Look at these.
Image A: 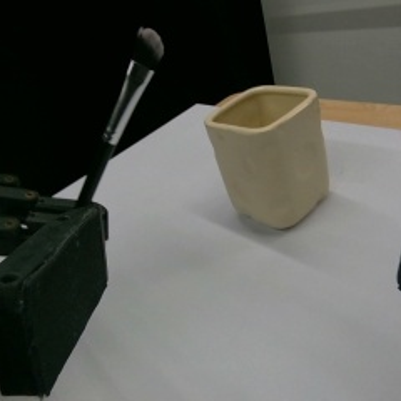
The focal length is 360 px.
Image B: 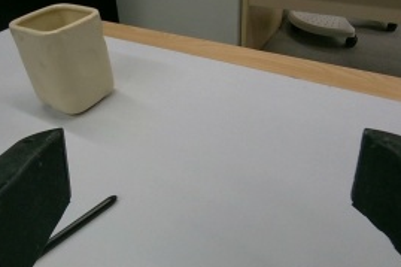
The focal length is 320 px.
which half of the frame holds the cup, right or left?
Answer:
left
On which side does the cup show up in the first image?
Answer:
right
